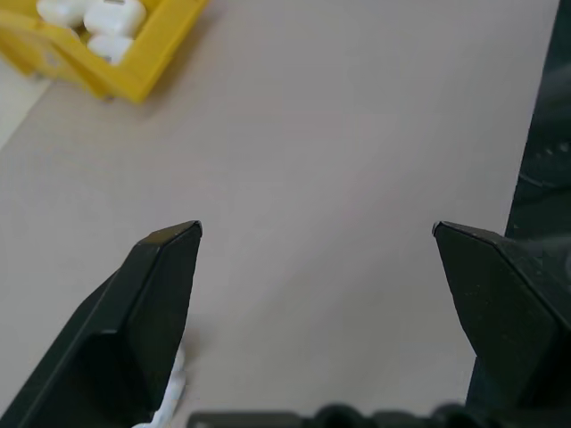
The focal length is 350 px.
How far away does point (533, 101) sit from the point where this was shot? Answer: around 235 mm
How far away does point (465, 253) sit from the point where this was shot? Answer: around 87 mm
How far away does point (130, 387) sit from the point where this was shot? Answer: around 65 mm
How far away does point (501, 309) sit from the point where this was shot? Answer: around 73 mm
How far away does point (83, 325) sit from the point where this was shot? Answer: around 60 mm
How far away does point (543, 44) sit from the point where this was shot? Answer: around 250 mm
